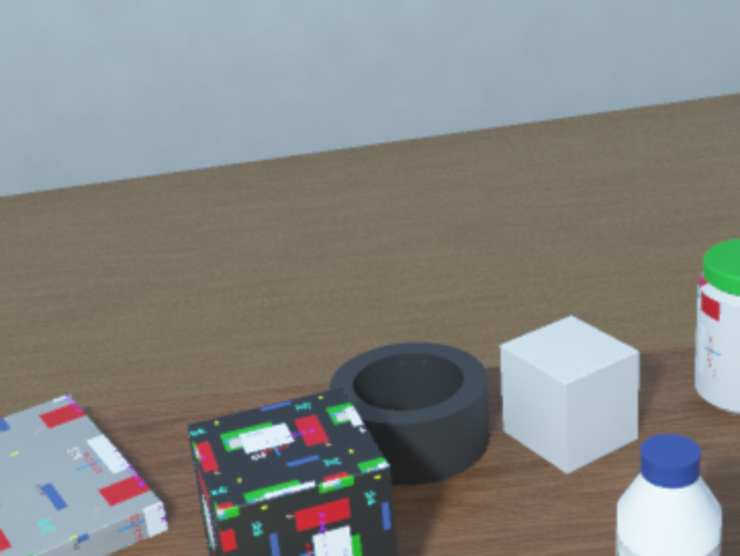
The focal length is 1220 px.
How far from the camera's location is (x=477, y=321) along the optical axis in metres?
2.857

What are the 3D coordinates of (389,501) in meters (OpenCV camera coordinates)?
(0.011, 0.122, 0.665)

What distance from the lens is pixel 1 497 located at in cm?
79.9

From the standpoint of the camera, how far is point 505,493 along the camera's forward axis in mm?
788

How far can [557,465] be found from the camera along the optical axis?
2.648 feet

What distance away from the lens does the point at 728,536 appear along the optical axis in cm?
72.8

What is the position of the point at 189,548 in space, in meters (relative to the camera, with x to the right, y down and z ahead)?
(-0.112, 0.168, 0.768)

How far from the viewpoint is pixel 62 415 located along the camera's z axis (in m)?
0.884

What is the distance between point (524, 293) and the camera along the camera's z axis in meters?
2.969

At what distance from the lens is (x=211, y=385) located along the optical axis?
8.856ft

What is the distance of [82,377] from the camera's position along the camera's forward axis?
9.131 ft
